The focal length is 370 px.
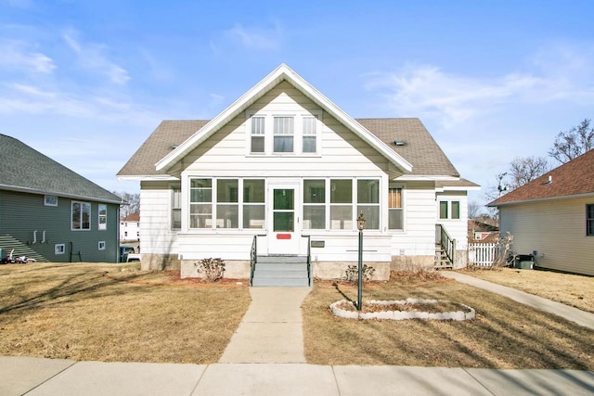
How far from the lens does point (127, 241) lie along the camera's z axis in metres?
73.0

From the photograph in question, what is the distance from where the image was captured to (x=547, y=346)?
5.82 meters

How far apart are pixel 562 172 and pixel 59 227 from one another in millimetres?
26966

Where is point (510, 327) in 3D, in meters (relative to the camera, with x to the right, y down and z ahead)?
(3.94, 2.39, 6.79)

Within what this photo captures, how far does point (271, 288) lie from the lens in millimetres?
10289

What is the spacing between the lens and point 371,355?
17.4 feet

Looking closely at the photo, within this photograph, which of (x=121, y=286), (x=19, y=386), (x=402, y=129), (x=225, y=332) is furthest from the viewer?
(x=402, y=129)

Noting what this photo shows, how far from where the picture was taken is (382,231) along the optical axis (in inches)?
463

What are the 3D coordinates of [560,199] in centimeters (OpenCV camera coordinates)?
(1176, 8, 1648)

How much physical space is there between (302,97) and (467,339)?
8489mm

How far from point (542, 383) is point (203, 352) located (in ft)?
14.6

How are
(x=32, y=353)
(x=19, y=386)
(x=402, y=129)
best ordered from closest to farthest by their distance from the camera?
(x=19, y=386) < (x=32, y=353) < (x=402, y=129)

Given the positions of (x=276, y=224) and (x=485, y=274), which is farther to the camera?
(x=485, y=274)

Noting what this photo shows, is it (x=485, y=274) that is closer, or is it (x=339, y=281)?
(x=339, y=281)

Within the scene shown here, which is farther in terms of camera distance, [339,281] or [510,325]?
[339,281]

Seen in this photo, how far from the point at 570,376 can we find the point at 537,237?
51.7 feet

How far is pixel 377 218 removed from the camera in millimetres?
11891

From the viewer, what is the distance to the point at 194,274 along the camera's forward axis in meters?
11.8

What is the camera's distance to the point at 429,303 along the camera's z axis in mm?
8156

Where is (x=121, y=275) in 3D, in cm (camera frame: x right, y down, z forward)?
(-590, 262, 1238)

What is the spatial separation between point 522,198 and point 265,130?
14551mm

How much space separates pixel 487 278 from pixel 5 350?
13495 mm

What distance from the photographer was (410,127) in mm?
16703
